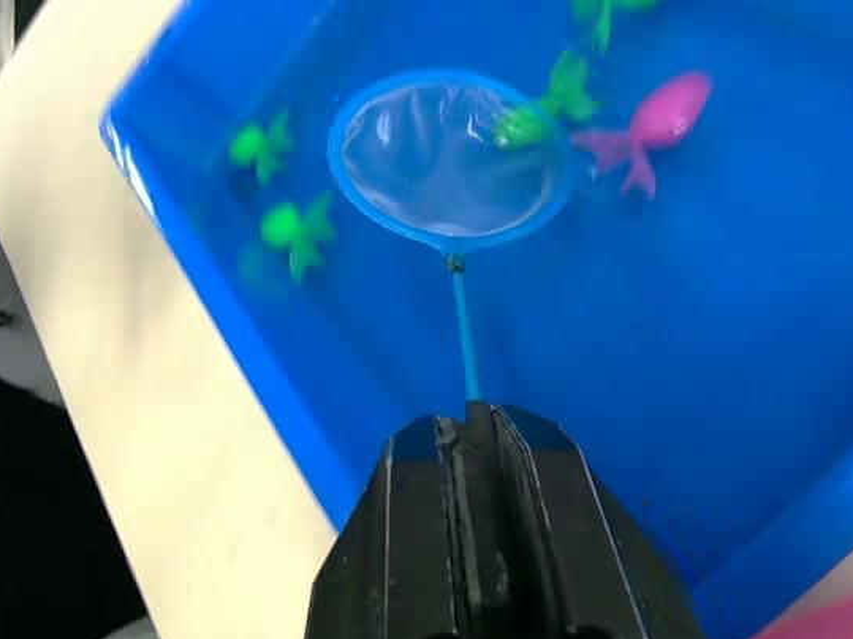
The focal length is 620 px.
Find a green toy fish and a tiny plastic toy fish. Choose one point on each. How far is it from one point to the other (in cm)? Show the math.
Green toy fish: at (526, 125), depth ≈ 18.5 cm
Tiny plastic toy fish: at (258, 149), depth ≈ 26.6 cm
Offset in the image plane ≈ 10.6 cm
Depth offset = 26.6 − 18.5 = 8.1 cm
Total distance = √(offset in the image plane² + depth offset²) = √(10.6² + 8.1²) = 13.3 cm
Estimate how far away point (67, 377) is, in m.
0.358
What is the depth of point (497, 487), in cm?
7.3
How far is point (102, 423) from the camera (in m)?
0.327
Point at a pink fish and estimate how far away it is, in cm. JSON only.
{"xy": [667, 114], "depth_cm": 17.8}
